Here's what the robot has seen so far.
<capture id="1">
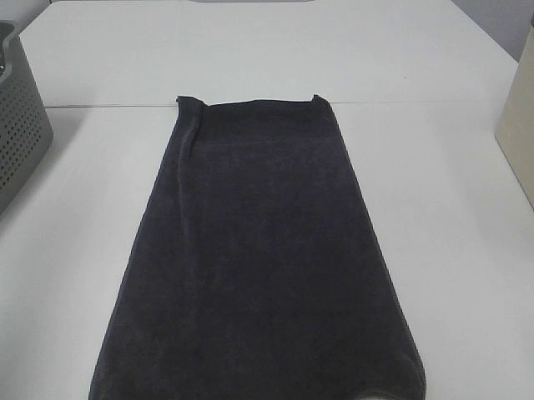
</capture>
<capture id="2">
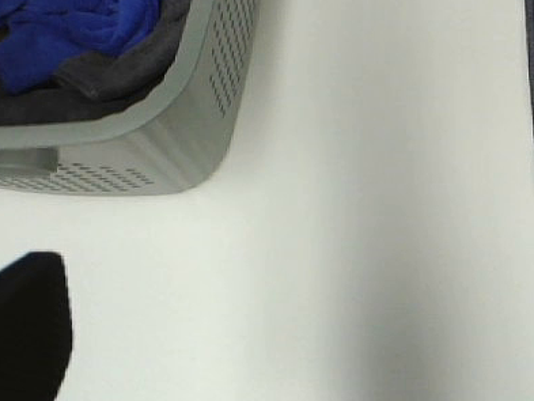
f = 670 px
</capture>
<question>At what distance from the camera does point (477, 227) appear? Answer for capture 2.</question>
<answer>About 17.4 in.</answer>
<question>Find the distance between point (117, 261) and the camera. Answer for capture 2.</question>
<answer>About 17.9 in.</answer>
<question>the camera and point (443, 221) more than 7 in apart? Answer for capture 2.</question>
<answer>Yes.</answer>
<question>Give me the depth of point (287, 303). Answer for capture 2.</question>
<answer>About 17.4 in.</answer>
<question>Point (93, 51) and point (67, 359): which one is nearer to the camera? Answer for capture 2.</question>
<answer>Point (67, 359).</answer>
